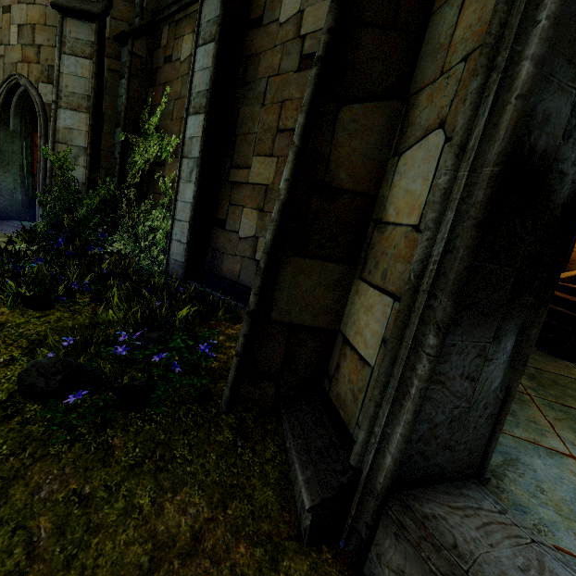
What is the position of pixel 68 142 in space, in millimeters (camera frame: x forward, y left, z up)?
(6995, 5189, 3449)

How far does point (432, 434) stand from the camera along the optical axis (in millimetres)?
1575

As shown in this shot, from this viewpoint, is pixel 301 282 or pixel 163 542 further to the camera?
pixel 301 282

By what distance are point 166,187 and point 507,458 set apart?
24.2 ft

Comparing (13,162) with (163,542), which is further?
(13,162)

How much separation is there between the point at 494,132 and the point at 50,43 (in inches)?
412

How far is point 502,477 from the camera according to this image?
7.24 feet

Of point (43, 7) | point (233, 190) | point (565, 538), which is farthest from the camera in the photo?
point (43, 7)

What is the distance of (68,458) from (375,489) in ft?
5.88

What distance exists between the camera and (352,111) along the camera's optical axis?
6.60ft

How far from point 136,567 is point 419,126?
2.83 meters

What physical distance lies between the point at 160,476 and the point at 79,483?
1.40 ft

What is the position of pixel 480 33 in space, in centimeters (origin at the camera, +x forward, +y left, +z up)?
(145, -94, 125)

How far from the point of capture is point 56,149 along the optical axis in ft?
22.9

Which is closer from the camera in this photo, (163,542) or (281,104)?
(163,542)

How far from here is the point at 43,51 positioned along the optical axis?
7.30m

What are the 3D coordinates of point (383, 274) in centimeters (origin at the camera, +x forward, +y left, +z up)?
(191, -62, 9)

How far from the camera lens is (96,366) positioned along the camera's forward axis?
260 centimetres

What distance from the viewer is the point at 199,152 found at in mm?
5233

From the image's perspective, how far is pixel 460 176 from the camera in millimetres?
1343

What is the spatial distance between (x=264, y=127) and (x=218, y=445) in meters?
4.79

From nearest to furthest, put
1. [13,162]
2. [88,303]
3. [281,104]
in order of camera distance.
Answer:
[88,303], [281,104], [13,162]

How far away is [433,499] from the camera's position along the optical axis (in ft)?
5.29
